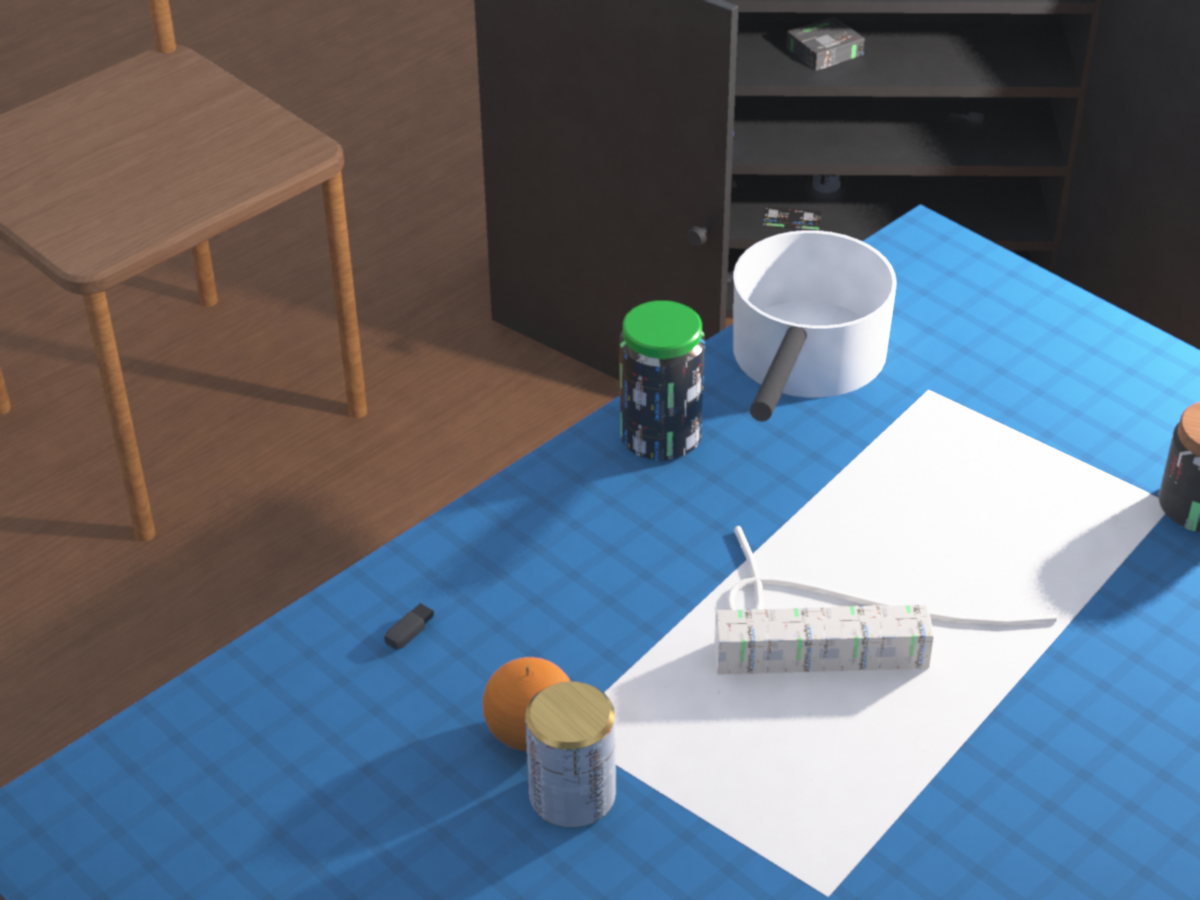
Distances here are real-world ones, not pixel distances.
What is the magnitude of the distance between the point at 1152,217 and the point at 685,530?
1143 millimetres

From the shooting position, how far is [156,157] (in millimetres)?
2777

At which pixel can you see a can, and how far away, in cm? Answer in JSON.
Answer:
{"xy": [571, 753], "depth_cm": 168.1}

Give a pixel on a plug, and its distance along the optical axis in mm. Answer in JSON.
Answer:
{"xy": [408, 627], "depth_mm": 1907}

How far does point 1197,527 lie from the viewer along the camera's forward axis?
2002 millimetres

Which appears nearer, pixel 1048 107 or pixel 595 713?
pixel 595 713

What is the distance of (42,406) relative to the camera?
10.181ft

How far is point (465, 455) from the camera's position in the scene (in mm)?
3012

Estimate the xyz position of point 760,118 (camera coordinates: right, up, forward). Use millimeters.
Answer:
(245, 507, 3153)

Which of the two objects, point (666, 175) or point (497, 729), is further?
point (666, 175)

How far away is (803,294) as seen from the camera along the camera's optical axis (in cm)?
228.4

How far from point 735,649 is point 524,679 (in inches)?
8.06

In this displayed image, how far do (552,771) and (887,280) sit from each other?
748 millimetres

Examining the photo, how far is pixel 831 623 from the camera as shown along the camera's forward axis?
1.867 meters

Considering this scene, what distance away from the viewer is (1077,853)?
1.726 metres

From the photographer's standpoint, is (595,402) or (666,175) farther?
(595,402)

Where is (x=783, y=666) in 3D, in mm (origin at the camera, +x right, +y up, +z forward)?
(167, -197, 1874)

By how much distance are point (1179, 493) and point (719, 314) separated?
1.027 metres

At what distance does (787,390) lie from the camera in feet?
7.126
